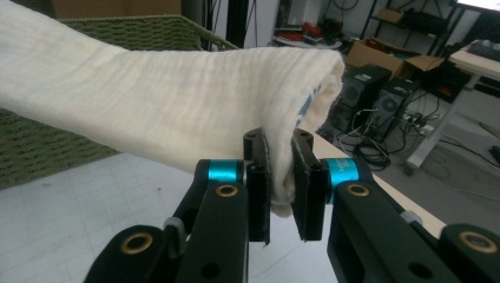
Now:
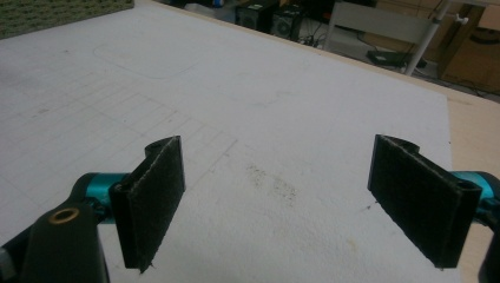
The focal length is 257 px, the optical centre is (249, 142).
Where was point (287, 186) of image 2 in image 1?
out of view
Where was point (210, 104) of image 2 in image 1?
out of view
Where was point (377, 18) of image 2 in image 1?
out of view
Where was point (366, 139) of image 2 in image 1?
out of view
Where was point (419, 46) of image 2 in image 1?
out of view
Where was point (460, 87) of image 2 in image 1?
out of view
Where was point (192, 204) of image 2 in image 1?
out of view
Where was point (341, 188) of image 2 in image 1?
out of view
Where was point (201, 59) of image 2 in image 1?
[297, 243]
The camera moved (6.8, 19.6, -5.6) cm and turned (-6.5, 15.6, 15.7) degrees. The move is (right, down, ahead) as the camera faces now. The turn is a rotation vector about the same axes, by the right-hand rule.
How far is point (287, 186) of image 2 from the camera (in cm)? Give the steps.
Same point in image 1: out of view, so can't triangulate
Depth ≈ 21.4 cm
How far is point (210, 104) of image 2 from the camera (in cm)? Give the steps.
Same point in image 1: out of view, so can't triangulate
Depth ≈ 29.1 cm
